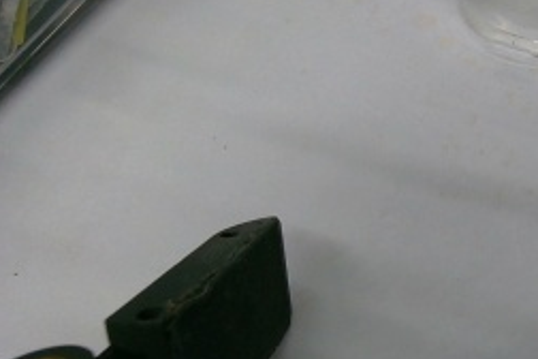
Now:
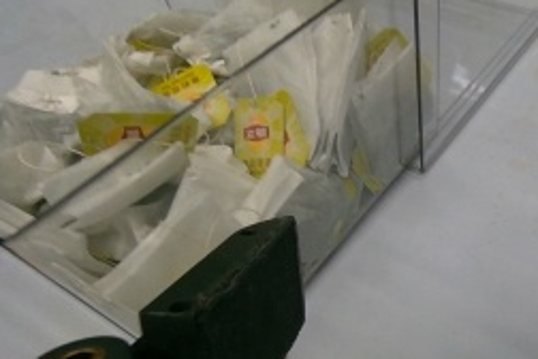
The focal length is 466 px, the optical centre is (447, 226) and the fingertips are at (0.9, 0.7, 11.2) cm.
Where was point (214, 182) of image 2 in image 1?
out of view
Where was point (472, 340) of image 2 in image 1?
[259, 154]
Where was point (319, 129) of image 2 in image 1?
out of view
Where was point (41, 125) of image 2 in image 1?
out of view
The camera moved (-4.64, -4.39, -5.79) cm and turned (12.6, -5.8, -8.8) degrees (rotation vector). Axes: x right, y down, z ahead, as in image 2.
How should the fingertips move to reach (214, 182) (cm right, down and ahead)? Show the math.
Same point in image 1: out of view, so can't triangulate
Estimated depth ≈ 16.1 cm
Right of the camera = (x − centre x) × depth ÷ focal length = (214 − 447) × 16.1 ÷ 466 = -8.1 cm
Down from the camera = (y − centre y) × depth ÷ focal length = (182 − 226) × 16.1 ÷ 466 = -1.5 cm
From the fingertips = (right, down, depth) − fingertips = (-8.1, -1.5, 16.1) − (0.9, 0.7, 11.2) = (-9.0, -2.2, 4.9) cm
Would the fingertips close on that exact spot? no
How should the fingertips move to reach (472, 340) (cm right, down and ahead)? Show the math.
Same point in image 1: (259, 154)
Lens distortion: small
With the camera's turn undone = (259, 154) rotated by (-12.6, 5.8, 8.8) degrees = (319, 234)
Disparity in x = 319 − 472 = -153 px
Pixels from centre = 319 − 447 = -128 px
Depth = (focal length × move right − pixels from centre × move ahead) ÷ disparity = (466 × (-4.64) − (-128) × (-5.79)) ÷ (-153) = (-2162.24 − 741.12) ÷ (-153) = -2903.36 ÷ (-153) = 19.0 cm
Right of the camera = (x − centre x) × depth ÷ focal length = (472 − 447) × 19.0 ÷ 466 = 1.0 cm
Down from the camera = (y − centre y) × depth ÷ focal length = (340 − 226) × 19.0 ÷ 466 = 4.6 cm
From the fingertips = (right, down, depth) − fingertips = (1.0, 4.6, 19.0) − (0.9, 0.7, 11.2) = (0.1, 3.9, 7.8) cm
Would the fingertips close on that exact spot? no
